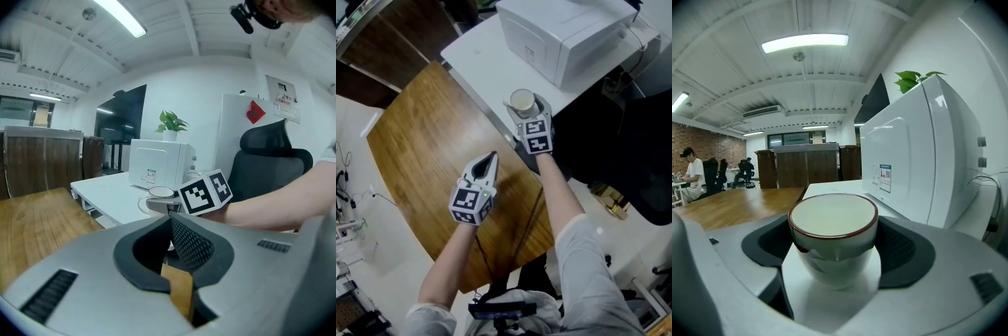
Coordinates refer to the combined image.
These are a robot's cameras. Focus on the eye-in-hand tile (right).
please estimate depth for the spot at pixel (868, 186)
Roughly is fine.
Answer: The depth is 32 centimeters.
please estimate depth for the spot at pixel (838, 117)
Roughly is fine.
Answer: The depth is 416 centimeters.
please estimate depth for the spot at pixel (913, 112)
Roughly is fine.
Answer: The depth is 13 centimeters.
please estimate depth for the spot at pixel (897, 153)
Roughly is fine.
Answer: The depth is 19 centimeters.
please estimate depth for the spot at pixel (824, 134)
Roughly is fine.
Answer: The depth is 455 centimeters.
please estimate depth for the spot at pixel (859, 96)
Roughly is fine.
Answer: The depth is 238 centimeters.
